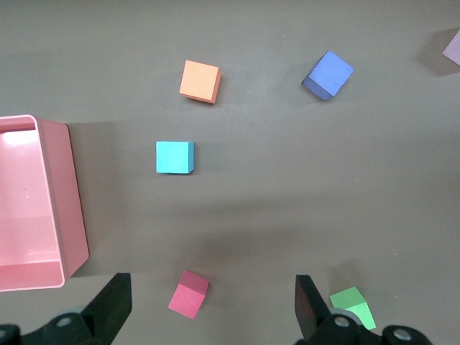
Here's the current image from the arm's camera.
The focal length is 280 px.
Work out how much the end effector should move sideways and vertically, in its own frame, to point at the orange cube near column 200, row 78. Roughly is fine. Left by 5cm, then up by 21cm.
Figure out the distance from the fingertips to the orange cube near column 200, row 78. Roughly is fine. 42cm.
